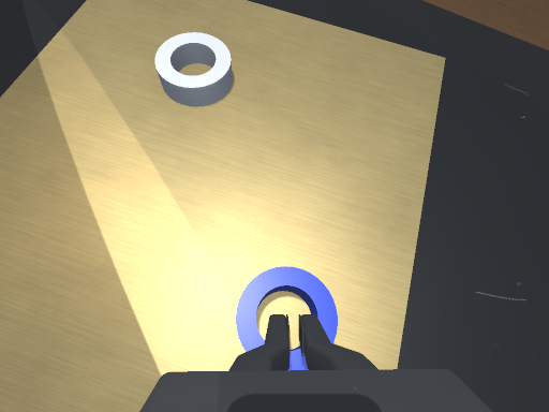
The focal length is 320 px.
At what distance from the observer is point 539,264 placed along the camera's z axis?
0.209 m

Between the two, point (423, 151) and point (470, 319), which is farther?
point (423, 151)

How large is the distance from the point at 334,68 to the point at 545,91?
178 millimetres

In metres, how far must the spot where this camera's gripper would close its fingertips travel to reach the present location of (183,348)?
0.064

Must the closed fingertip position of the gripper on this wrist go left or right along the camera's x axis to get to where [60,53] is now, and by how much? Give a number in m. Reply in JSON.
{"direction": "left", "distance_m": 0.174}

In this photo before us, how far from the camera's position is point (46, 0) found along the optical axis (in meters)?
0.273

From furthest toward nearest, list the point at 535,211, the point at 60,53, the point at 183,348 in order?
the point at 60,53 → the point at 535,211 → the point at 183,348

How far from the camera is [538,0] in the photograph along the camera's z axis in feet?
5.433

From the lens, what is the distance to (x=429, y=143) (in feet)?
0.787

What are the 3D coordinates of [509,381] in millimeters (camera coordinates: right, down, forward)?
(131, 97, 180)

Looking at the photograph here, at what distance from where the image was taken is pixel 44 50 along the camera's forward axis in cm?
25.0

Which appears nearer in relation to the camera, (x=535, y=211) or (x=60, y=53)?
(x=535, y=211)

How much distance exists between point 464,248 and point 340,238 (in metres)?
0.081

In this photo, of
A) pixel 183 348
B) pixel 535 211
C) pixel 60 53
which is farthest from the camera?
pixel 60 53

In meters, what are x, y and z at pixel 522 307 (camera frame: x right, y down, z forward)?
(0.151, 0.061, 0.197)

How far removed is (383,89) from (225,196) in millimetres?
154

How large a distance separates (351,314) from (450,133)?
0.521 feet

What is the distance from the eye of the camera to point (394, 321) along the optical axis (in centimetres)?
18.8

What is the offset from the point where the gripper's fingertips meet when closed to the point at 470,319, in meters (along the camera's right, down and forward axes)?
(0.107, 0.009, 0.035)

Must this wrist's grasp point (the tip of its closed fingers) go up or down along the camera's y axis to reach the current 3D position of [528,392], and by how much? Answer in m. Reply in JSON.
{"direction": "down", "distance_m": 0.044}

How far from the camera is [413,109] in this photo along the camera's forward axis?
0.252 meters

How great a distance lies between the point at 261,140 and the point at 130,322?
0.463 feet

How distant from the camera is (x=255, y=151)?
227 millimetres

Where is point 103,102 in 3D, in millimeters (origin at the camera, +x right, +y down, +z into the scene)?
(-124, -75, 235)

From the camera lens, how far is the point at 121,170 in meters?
0.215

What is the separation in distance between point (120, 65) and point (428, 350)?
28.7cm
